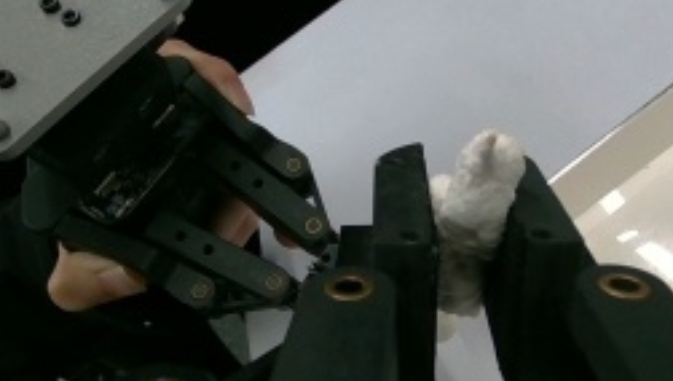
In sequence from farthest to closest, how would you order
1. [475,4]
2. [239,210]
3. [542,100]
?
1. [475,4]
2. [542,100]
3. [239,210]

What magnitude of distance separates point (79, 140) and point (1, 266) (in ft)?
0.660

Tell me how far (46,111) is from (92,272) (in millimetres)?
74

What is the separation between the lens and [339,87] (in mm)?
390

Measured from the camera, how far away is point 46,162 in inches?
6.45

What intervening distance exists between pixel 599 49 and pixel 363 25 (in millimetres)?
209

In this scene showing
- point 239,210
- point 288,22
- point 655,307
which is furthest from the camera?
point 288,22

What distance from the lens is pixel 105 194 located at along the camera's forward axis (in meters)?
0.184

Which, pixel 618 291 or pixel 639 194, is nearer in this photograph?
pixel 618 291

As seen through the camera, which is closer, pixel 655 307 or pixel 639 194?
pixel 655 307

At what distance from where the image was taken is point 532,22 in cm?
30.6

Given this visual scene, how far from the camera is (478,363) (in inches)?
7.77

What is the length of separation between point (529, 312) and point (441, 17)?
322 millimetres

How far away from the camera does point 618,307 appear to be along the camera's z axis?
64mm

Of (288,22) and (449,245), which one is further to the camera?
(288,22)

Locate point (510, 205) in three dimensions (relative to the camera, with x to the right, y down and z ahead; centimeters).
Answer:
(2.7, 0.2, 8.6)

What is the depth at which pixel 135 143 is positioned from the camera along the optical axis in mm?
180

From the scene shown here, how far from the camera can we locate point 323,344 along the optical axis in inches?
2.44

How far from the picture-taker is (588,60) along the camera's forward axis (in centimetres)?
25.9

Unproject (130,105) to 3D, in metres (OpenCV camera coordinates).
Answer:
(-0.056, -0.024, 0.166)

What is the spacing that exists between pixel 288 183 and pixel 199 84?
45 millimetres

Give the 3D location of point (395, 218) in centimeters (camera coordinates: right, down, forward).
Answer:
(0.9, 0.4, 8.3)
